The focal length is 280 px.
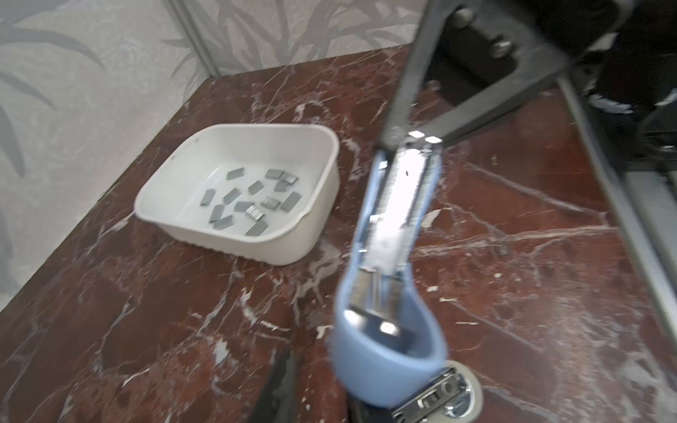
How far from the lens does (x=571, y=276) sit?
246 millimetres

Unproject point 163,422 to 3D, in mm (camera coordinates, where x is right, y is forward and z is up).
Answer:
(-153, 242, -171)

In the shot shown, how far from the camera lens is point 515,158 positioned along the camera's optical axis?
0.33m

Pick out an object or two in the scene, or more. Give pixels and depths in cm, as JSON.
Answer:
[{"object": "blue stapler", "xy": [398, 213], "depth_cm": 11.4}, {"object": "staples", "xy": [256, 187], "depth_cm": 39.1}]

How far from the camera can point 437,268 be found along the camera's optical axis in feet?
0.90

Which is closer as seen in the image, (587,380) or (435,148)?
(435,148)

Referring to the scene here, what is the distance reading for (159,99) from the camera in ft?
2.06

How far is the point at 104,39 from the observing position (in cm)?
51.3

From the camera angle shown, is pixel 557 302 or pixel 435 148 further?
pixel 557 302

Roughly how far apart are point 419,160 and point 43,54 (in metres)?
0.65

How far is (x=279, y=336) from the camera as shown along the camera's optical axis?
0.27m

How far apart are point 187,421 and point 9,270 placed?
1.356ft

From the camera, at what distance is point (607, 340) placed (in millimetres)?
216

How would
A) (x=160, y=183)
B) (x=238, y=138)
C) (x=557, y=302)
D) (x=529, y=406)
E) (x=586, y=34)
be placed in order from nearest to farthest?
(x=586, y=34) → (x=529, y=406) → (x=557, y=302) → (x=160, y=183) → (x=238, y=138)

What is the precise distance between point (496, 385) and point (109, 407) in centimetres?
33.6

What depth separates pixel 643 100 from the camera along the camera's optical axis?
0.993 feet

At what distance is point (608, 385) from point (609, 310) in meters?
0.05

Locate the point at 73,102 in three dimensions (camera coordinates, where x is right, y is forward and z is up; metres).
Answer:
(-0.477, 0.471, 0.184)
